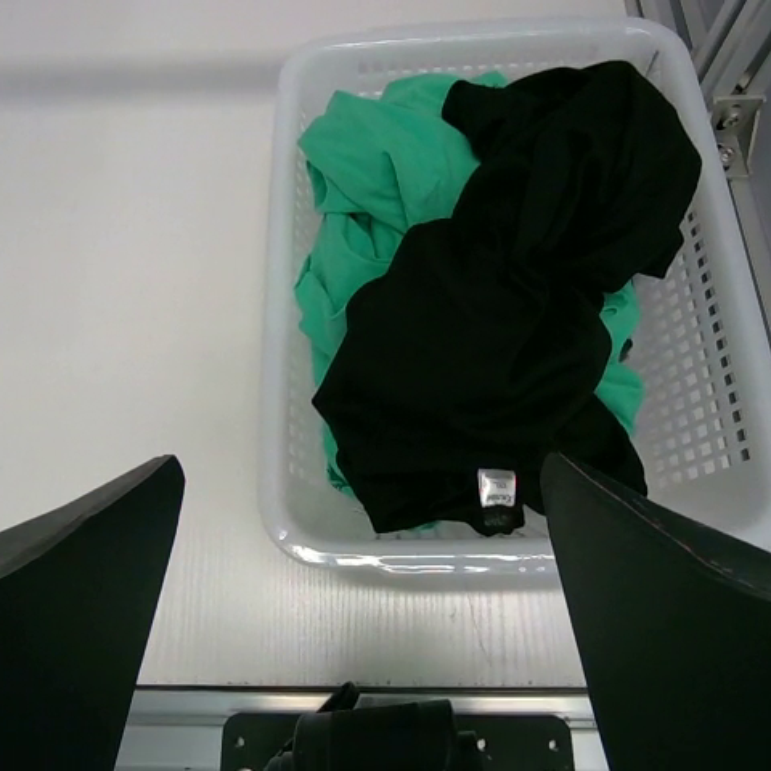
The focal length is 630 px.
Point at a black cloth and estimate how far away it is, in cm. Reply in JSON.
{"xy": [468, 365], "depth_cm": 28.7}
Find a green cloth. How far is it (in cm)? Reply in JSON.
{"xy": [389, 167], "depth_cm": 33.0}
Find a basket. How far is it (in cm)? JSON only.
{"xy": [710, 440], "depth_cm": 35.0}
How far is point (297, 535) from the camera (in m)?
0.306
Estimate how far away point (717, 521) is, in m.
0.319
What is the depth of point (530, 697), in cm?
36.8
